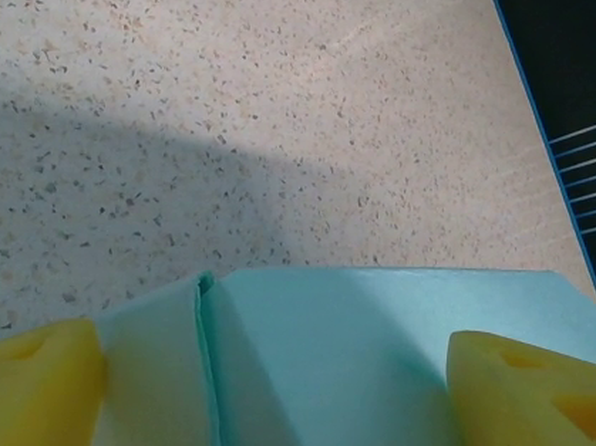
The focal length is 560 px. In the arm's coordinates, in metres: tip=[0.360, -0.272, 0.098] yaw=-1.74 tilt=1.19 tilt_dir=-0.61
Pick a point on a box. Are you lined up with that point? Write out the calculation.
Box: pixel (363, 384)
Going straight down, the gripper lands at: (270, 358)
Gap right in the picture ~ 0.004 m
Gap up in the picture ~ -0.005 m
Picture right, in the arm's axes = (cos(yaw), sin(yaw)) = (cos(-1.74), sin(-1.74)) = (-0.168, -0.986)
Picture up, in the arm's axes = (-sin(yaw), cos(yaw)) = (0.986, -0.168)
Move = gap right * picture right + gap up * picture up = 0.004 * (-0.168, -0.986) + (-0.005) * (0.986, -0.168) = (-0.006, -0.003) m
Target = tip + move = (0.360, -0.272) + (-0.006, -0.003) = (0.354, -0.275) m
Distance to move = sqrt((-0.006)**2 + (-0.003)**2) = 0.007 m
Lined up (within 0.02 m)? 0.007 < 0.02, so yes
